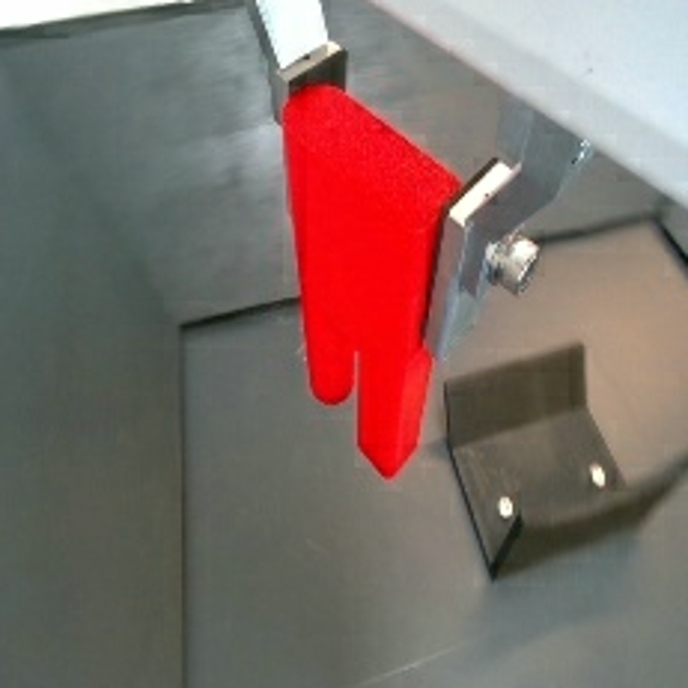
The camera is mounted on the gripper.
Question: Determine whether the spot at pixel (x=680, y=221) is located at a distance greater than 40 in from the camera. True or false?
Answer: false

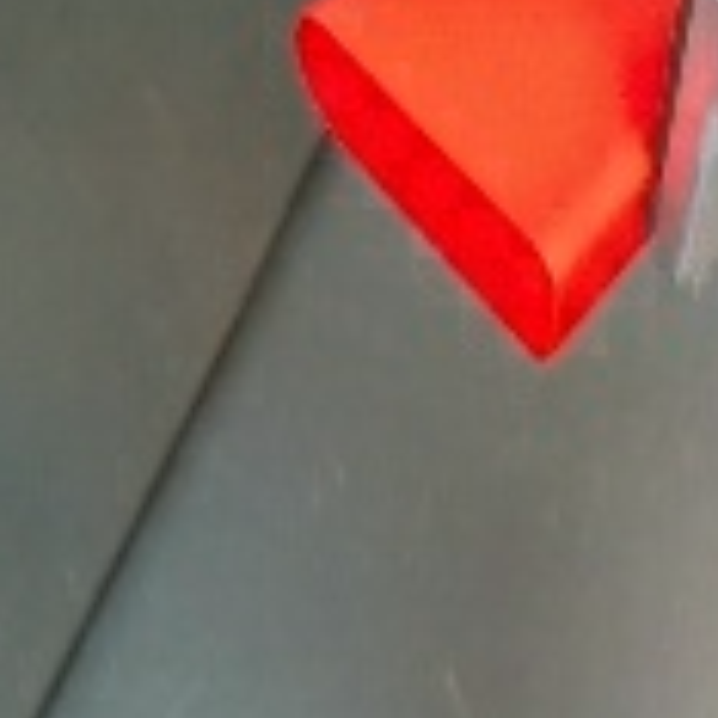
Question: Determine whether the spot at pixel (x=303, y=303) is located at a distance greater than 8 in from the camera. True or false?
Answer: true

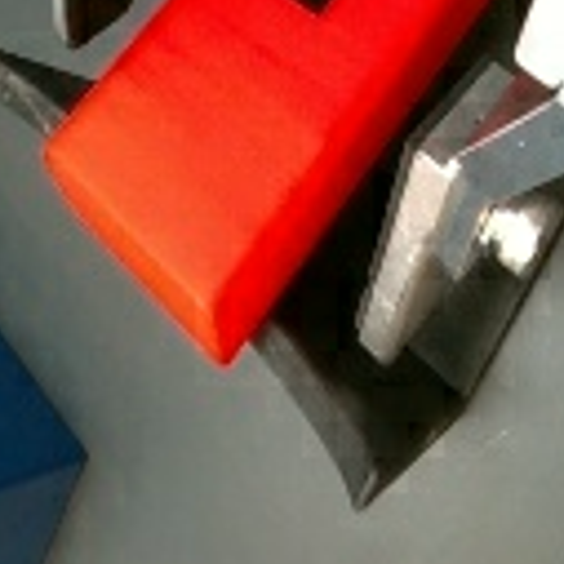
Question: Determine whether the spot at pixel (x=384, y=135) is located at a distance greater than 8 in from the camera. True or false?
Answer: false

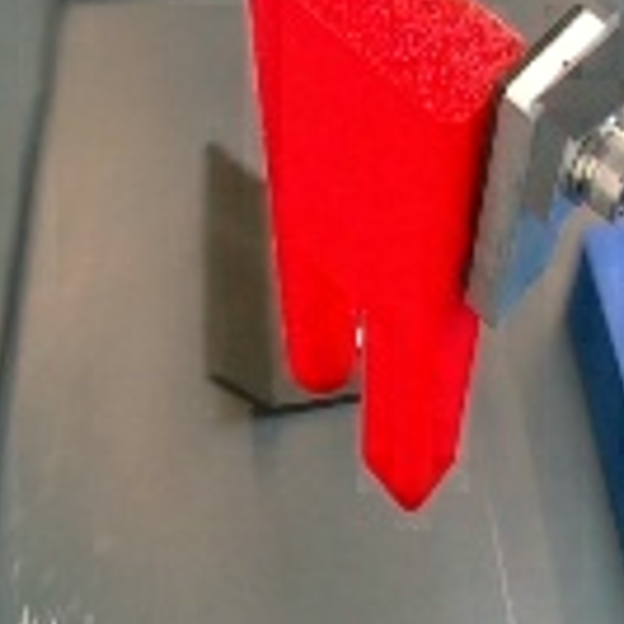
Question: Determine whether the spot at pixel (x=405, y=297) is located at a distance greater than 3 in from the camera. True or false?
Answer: true

